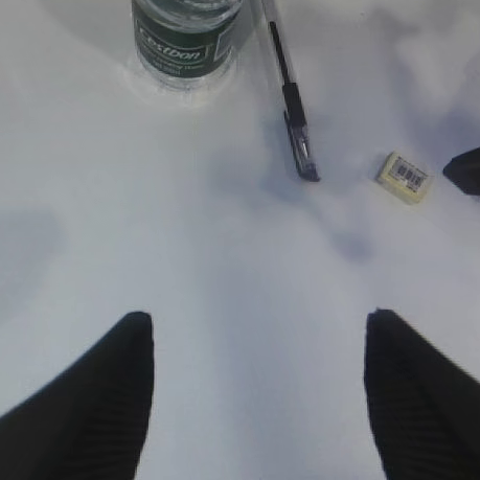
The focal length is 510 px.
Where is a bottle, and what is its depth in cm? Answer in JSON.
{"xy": [184, 17], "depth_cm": 25.0}
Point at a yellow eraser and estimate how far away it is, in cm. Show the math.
Location: (403, 179)
Opposite edges: (384, 166), (425, 193)
Size in the image = √((425 - 384)² + (193 - 166)²) = 49 px
Actual size ≈ 3.3 cm
Distance from the camera = focal length × actual size / size in the image = 510 × 3.3 / 49 = 34.3 cm
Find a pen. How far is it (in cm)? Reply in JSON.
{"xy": [294, 114], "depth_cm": 34.0}
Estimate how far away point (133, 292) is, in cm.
30.9
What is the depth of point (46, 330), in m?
0.298
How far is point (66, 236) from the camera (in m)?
0.309
